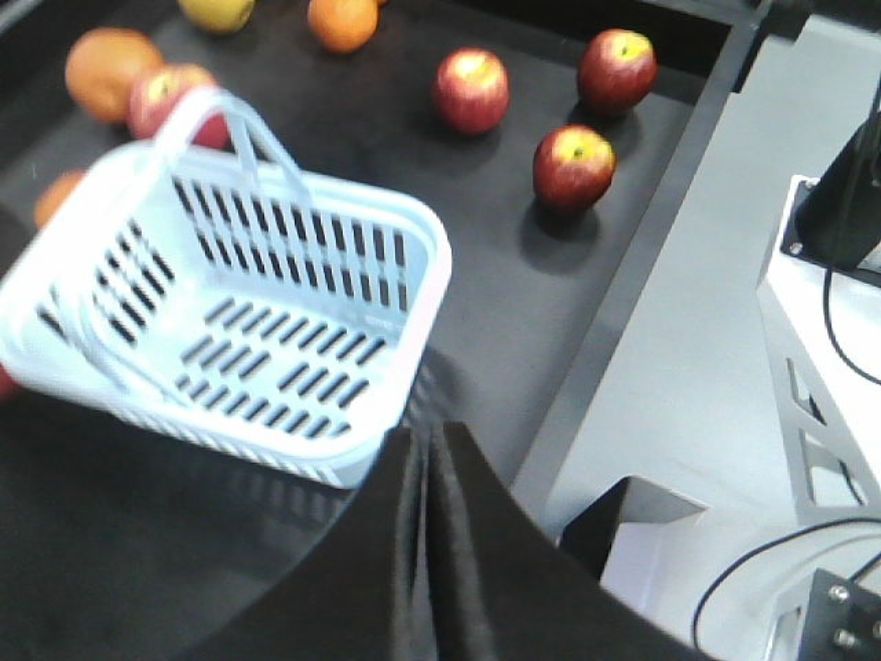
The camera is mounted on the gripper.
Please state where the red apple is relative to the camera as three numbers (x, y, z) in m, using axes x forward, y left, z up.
0.651, -0.045, 0.207
